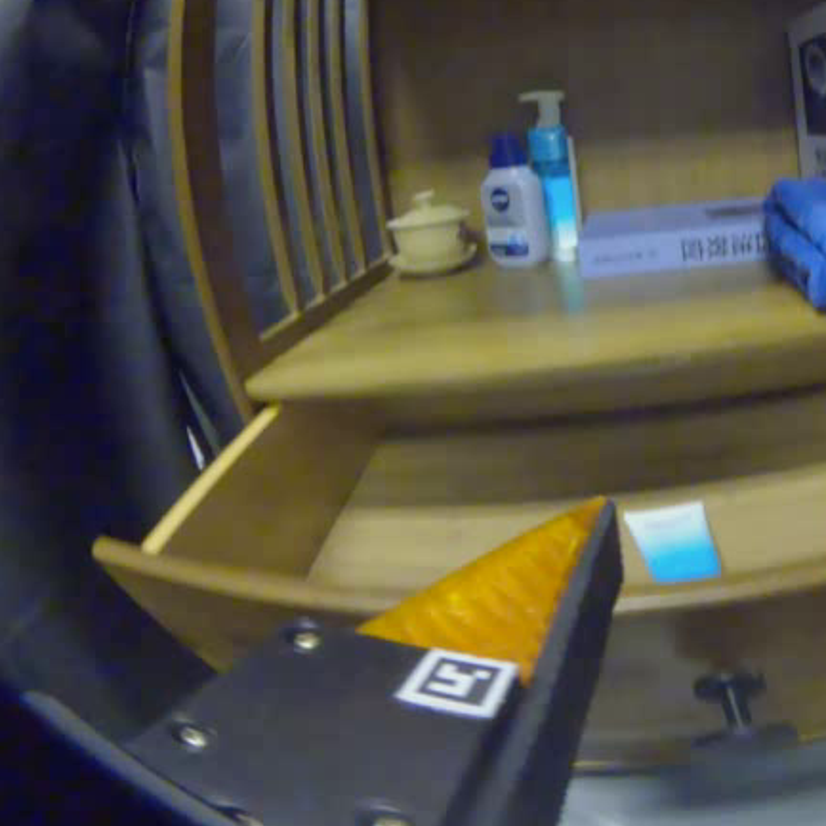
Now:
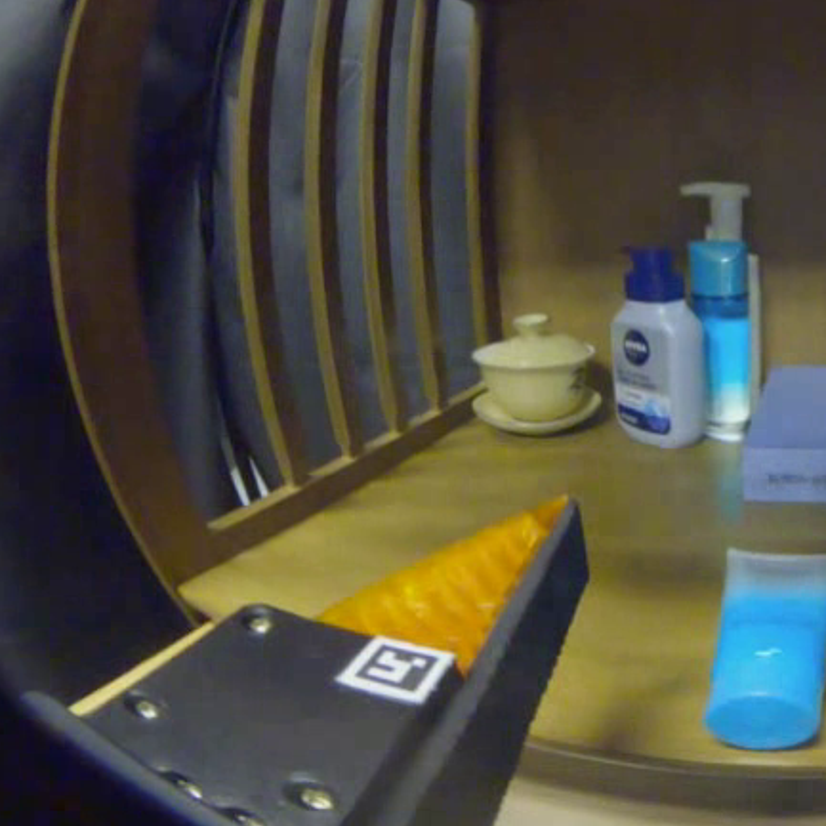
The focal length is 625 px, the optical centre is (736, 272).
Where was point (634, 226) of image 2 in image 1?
[485, 125]
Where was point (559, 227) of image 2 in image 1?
[431, 134]
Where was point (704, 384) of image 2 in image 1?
[547, 221]
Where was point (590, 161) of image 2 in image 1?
[451, 86]
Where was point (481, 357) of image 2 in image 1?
[392, 225]
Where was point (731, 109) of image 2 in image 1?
[547, 44]
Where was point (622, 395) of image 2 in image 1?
[492, 236]
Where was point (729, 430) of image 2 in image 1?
[565, 253]
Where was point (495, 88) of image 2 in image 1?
[378, 41]
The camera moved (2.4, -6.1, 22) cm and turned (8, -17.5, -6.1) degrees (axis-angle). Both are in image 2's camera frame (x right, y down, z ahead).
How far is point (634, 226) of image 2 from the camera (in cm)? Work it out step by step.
Match in image 1: (485, 125)
Lens distortion: too large to triangulate
Depth by eye ≈ 45.3 cm
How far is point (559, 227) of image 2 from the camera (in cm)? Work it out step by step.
Match in image 1: (431, 134)
Lens distortion: too large to triangulate
Depth by eye ≈ 45.9 cm
